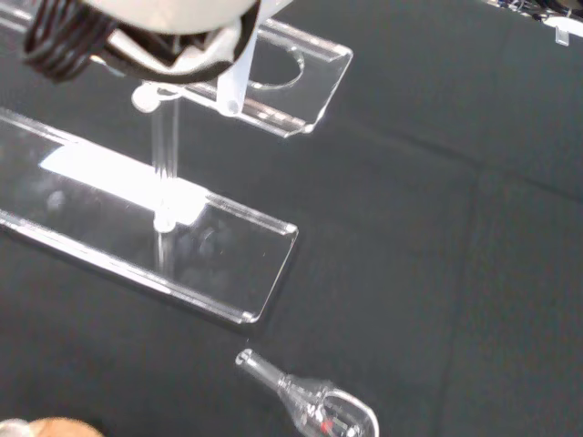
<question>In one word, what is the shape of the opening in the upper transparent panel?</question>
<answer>Round</answer>
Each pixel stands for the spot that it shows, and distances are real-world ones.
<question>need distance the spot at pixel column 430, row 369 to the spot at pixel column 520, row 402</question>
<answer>About 7.0 cm</answer>
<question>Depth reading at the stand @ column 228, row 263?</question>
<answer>About 43.4 cm</answer>
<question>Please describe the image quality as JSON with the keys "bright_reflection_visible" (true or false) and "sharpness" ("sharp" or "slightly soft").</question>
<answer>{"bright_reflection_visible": true, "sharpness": "slightly soft"}</answer>
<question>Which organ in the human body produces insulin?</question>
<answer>The pancreas</answer>
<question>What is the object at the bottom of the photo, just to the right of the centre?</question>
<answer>It is a clear, transparent vessel with a narrow neck and a rounded body.</answer>
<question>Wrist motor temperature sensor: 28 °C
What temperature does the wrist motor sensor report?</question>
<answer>The wrist motor sensor reports a temperature of 28 °C.</answer>
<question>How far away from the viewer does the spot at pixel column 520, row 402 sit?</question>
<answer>About 41.3 cm</answer>
